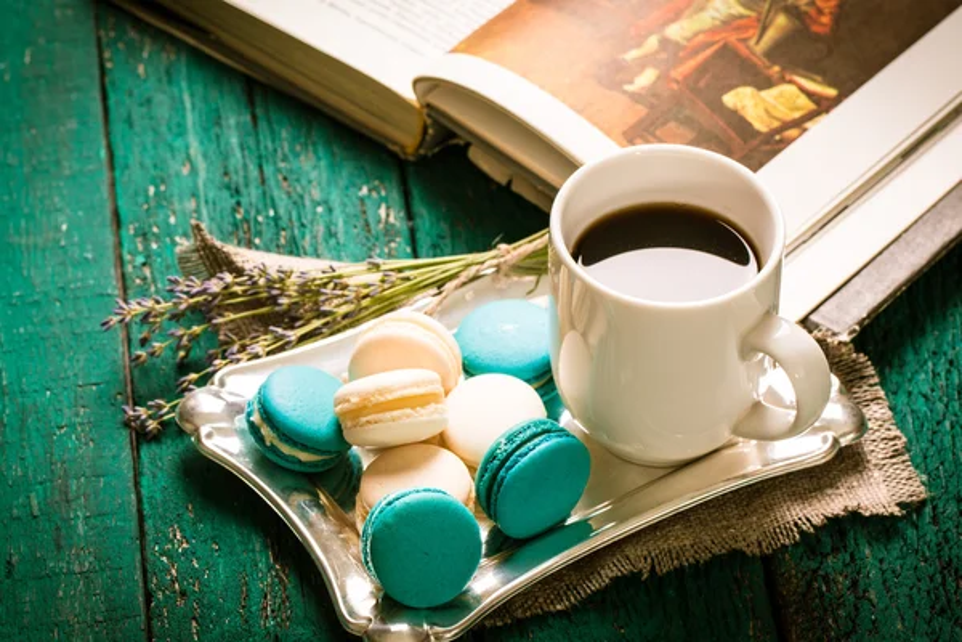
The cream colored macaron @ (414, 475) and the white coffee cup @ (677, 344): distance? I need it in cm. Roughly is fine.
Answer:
11 centimeters.
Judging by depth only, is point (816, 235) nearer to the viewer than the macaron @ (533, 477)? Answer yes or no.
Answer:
No.
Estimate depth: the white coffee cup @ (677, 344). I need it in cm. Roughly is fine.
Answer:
58 centimeters.
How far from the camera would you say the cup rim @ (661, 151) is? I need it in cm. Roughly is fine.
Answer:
62 centimeters.
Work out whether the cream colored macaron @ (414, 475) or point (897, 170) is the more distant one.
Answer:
Point (897, 170).
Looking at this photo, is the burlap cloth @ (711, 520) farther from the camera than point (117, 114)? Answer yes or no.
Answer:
No.
